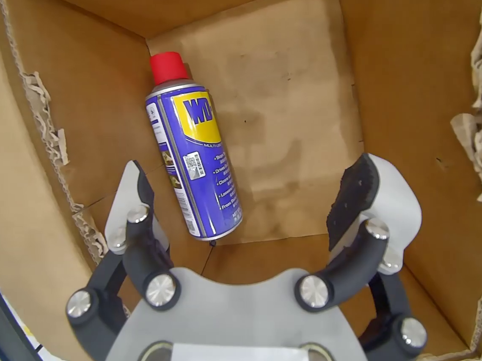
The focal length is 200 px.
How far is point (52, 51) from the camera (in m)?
0.12
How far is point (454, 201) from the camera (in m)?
0.11
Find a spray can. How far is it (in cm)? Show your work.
Pixel: (193, 156)
Endpoints: (161, 53), (222, 236)
Apparent span = √((222 − 161)² + (236 − 53)²) = 193 px
Actual span ≈ 19.7 cm
Depth = focal length × actual span ÷ apparent span = 200 × 19.7 ÷ 193 = 20.4 cm
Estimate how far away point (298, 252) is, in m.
0.25
